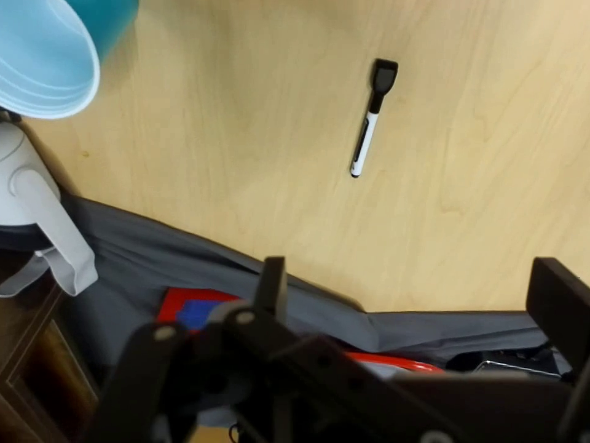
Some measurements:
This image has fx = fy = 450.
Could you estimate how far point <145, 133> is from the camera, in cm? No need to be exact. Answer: I'd estimate 45 cm.
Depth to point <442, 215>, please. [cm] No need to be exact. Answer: I'd estimate 49 cm.
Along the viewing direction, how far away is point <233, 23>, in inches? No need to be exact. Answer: Somewhere near 15 in.
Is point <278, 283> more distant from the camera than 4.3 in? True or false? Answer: true
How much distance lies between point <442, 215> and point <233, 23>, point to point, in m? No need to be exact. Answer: Roughly 0.29 m in a straight line.
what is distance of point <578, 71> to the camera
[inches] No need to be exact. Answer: The camera is 14 in from point <578, 71>.
